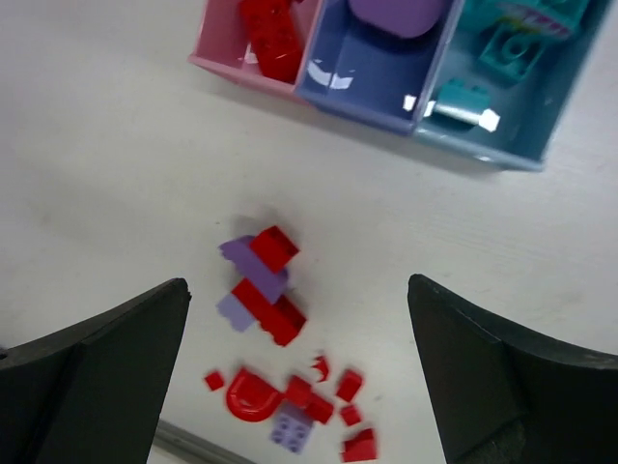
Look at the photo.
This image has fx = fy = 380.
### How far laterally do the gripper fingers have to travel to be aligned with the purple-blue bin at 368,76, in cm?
right by 5.0 cm

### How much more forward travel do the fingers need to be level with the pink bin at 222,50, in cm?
approx. 19.4 cm

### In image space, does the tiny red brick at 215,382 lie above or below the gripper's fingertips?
below

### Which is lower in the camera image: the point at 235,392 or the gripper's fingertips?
the point at 235,392

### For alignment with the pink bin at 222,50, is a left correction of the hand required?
yep

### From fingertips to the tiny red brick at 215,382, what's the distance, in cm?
approx. 25.8 cm

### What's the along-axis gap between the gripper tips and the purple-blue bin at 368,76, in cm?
approx. 19.4 cm

